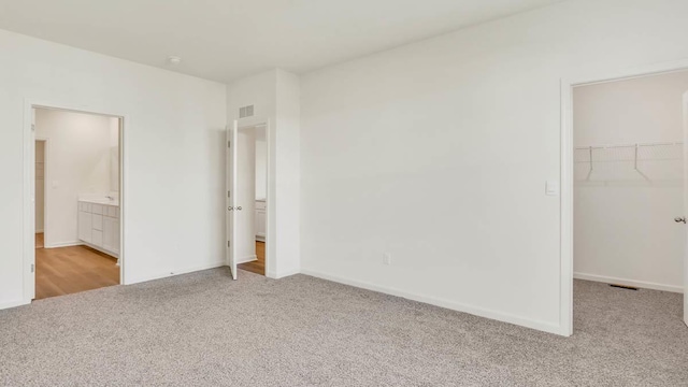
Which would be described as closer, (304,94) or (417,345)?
(417,345)

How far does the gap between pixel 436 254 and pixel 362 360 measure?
150cm

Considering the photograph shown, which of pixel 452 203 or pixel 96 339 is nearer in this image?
pixel 96 339

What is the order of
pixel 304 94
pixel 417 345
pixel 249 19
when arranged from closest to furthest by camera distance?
1. pixel 417 345
2. pixel 249 19
3. pixel 304 94

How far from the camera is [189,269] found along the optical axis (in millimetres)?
5016

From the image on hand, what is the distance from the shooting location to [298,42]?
12.6 ft

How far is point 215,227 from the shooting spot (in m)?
5.33

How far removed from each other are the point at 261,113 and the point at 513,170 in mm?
3140

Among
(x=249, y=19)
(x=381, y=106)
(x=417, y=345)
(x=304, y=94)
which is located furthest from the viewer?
(x=304, y=94)

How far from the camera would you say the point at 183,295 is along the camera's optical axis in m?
3.96

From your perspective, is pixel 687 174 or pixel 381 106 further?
pixel 381 106

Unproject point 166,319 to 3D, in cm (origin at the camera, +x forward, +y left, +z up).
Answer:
(323, 156, -111)

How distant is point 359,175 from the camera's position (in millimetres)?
4289

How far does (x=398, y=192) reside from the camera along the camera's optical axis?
3.94 meters

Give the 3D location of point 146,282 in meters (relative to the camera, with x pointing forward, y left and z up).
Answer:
(4.49, 2.41, -1.08)

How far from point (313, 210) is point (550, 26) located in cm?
316

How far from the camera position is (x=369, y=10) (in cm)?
312

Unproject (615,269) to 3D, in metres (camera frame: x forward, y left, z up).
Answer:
(4.48, -3.30, -0.92)

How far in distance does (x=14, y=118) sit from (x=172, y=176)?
5.40 feet

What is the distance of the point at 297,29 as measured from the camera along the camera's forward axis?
3.51 meters

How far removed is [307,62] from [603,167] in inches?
152

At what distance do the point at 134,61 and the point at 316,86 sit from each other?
219 centimetres

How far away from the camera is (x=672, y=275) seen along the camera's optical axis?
162 inches
